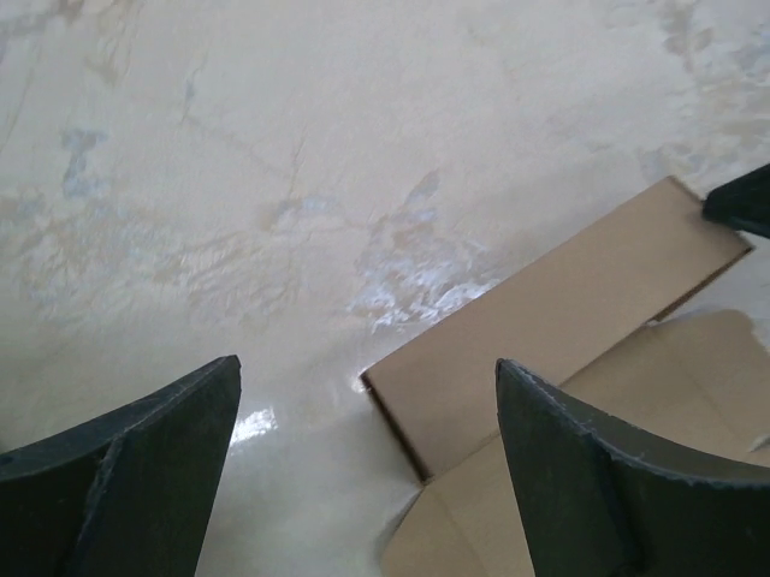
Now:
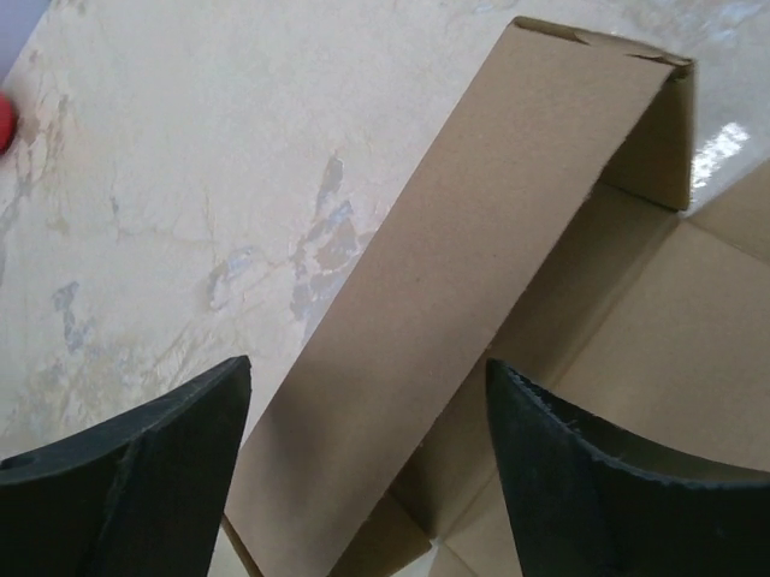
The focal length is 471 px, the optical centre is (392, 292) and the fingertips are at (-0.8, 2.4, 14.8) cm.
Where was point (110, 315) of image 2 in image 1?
[139, 184]
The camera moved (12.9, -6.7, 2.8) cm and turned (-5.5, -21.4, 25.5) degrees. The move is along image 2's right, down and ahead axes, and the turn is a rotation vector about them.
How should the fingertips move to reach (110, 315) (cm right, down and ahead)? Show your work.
In image 1: (139, 184)
Lens distortion: small
Corrected for the turn = (139, 184) rotated by (5.5, 21.4, -25.5) degrees = (301, 224)
Disparity in x = 301 - 110 = 191 px
Pixels from centre = 301 - 392 = -91 px
Depth = (focal length * move right - pixels from centre * move ahead) / disparity = (471 * 12.9 - (-91) * 2.8) / 191 = (6075.9 - (-254.8)) / 191 = 6330.7 / 191 = 33.1 cm
Right of the camera: about -20.1 cm
Down from the camera: about 1.7 cm
From the fingertips = (right, down, depth) - fingertips = (-20.1, 1.7, 33.1) - (-0.8, 2.4, 14.8) = (-19.3, -0.7, 18.3) cm
Would the fingertips close on that exact spot? no
